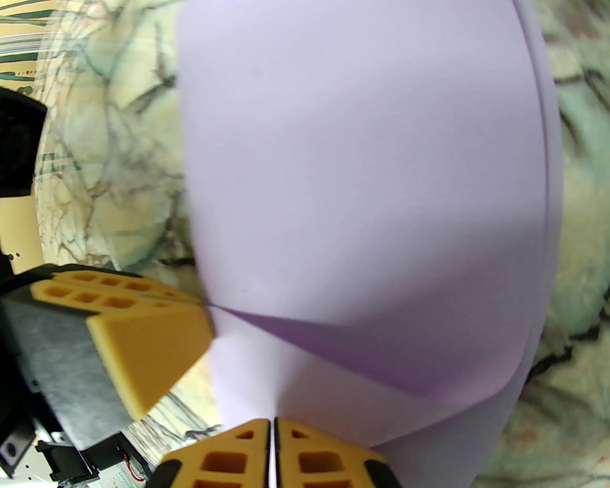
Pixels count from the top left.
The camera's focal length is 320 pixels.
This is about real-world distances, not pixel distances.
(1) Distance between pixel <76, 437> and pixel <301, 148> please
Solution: 4.5 inches.
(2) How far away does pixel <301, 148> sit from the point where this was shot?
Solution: 2.7 inches.
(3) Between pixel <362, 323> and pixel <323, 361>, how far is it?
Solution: 0.7 inches.
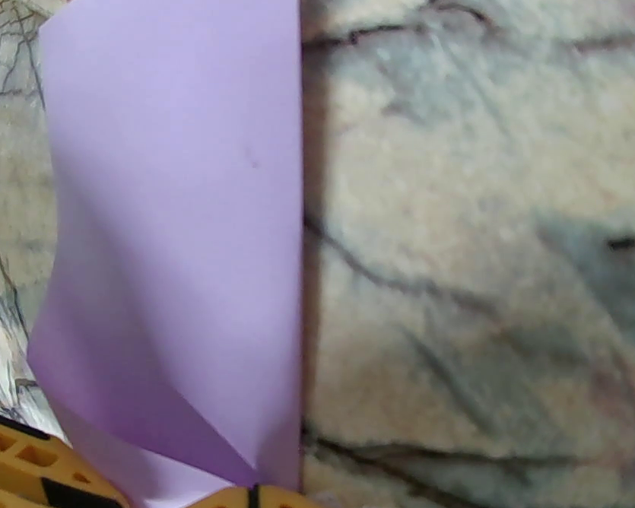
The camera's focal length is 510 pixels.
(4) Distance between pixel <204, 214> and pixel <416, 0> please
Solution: 2.1 inches.
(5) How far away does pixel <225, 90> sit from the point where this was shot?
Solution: 3.4 inches.
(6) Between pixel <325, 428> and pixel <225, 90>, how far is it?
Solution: 2.5 inches.
